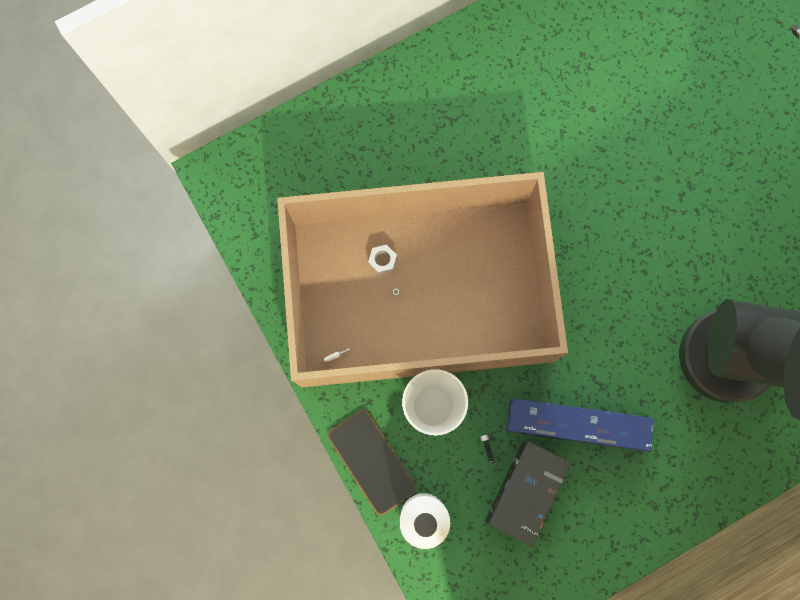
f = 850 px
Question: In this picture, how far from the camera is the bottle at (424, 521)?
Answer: Approximately 1.09 metres.

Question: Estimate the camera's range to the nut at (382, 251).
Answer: About 1.30 metres from the camera.

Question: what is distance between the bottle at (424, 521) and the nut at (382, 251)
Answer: Just about 0.42 metres.

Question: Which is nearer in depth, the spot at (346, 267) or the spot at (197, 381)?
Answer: the spot at (346, 267)

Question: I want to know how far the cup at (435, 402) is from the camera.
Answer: The camera is 1.27 metres from the cup at (435, 402).

